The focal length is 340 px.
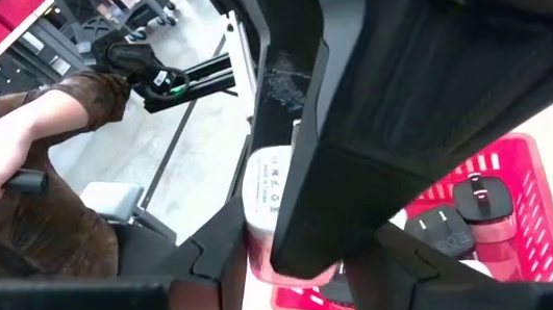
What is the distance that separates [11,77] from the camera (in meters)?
2.829

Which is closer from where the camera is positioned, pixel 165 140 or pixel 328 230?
pixel 328 230

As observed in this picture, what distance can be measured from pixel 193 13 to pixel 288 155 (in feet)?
12.720

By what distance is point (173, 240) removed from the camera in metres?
1.007

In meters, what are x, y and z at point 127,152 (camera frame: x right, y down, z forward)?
(-1.166, -0.021, 2.602)

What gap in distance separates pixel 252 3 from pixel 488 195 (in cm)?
18.1

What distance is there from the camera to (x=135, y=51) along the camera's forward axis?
1.834 ft

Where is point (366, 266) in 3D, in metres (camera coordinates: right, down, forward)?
(0.022, 0.027, 0.083)

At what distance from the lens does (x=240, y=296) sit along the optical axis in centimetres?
8.5

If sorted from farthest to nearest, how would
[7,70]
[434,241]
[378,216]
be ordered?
[7,70] > [434,241] > [378,216]

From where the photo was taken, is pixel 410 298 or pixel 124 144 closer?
pixel 410 298

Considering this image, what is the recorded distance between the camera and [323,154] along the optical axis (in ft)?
0.201

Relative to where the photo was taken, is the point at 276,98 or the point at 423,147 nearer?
the point at 423,147

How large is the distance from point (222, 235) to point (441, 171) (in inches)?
1.89

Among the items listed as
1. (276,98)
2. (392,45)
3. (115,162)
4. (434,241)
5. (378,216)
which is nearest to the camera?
(392,45)

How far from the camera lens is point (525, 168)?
20.4 cm

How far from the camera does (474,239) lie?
0.207m

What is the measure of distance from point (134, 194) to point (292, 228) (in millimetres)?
819

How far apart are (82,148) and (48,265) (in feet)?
9.428

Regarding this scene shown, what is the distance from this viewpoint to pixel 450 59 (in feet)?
0.171

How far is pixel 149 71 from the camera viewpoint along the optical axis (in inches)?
22.65

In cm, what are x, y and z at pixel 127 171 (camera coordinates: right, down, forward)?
(-108.2, 11.7, 241.5)
